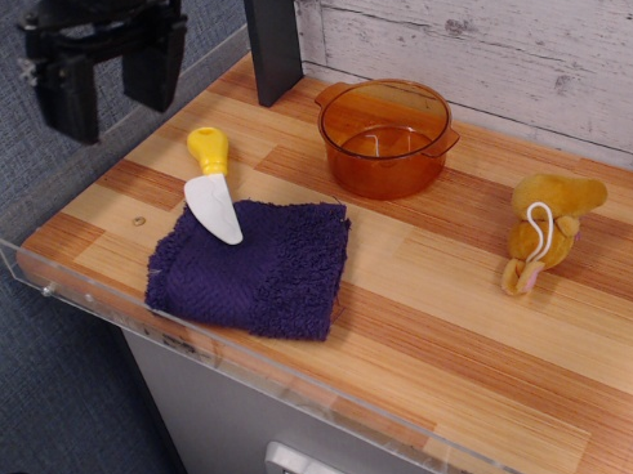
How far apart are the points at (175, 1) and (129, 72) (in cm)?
4.7
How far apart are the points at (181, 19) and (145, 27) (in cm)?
1.9
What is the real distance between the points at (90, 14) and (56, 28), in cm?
2.0
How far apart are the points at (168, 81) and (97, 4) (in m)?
0.065
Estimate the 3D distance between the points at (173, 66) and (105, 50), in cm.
4.2
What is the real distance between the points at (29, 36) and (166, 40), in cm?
7.5
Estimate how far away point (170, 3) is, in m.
0.412
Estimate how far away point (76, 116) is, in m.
0.370
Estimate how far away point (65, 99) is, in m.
0.363
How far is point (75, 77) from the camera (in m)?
0.356
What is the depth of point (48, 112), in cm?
38.3
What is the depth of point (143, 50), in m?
0.412
